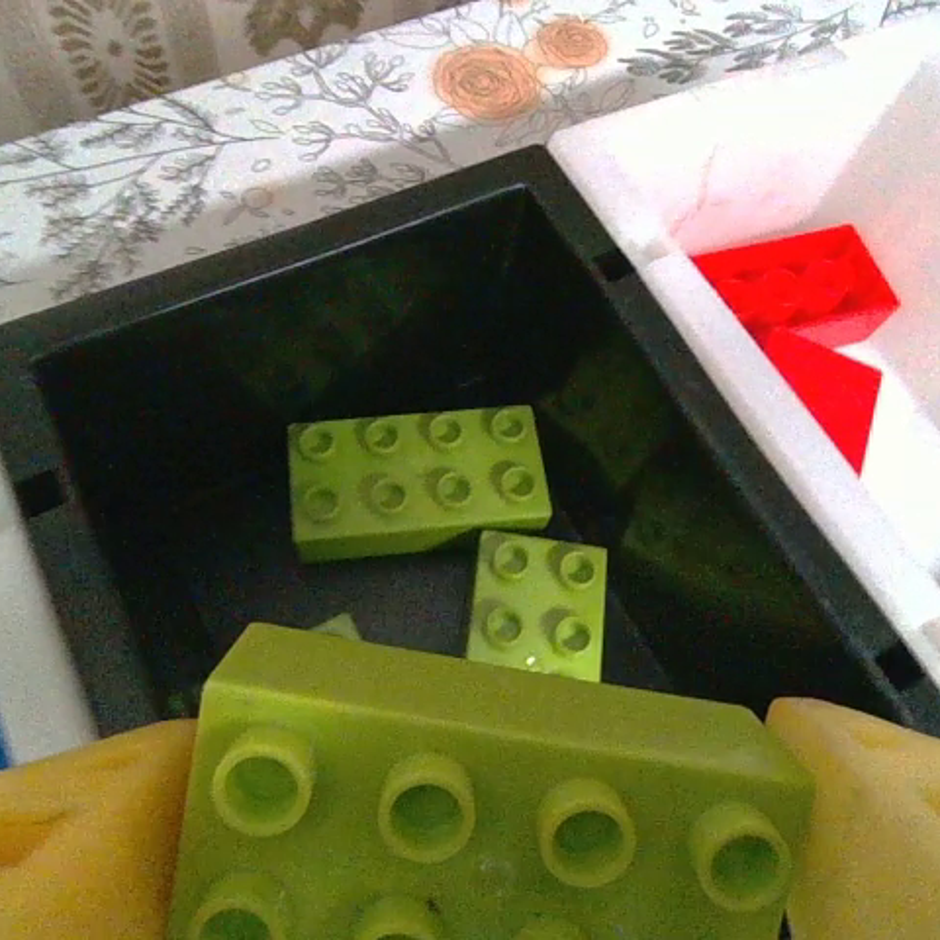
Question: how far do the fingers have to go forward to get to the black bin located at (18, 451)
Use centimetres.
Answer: 4.4 centimetres.

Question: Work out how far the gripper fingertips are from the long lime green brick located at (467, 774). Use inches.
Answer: 0.8 inches.

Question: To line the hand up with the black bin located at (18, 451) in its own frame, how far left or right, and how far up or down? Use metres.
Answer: 0.077 metres left, 0.020 metres up.

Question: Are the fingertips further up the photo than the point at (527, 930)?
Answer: Yes.

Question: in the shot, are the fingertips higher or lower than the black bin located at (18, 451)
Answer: Lower.

